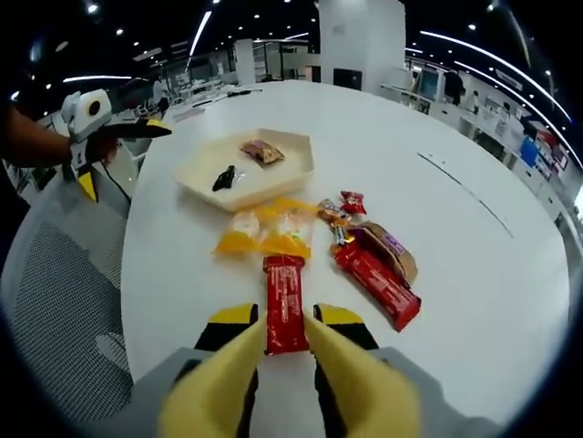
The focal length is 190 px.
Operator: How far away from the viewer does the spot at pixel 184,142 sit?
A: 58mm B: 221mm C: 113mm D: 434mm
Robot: D: 434mm
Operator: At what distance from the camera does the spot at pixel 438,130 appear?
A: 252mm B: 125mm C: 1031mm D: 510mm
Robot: D: 510mm
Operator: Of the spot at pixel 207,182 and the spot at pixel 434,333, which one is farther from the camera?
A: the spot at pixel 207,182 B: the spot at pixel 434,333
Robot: A: the spot at pixel 207,182
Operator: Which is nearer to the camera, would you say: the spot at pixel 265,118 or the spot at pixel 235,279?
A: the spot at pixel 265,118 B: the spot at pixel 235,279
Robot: B: the spot at pixel 235,279
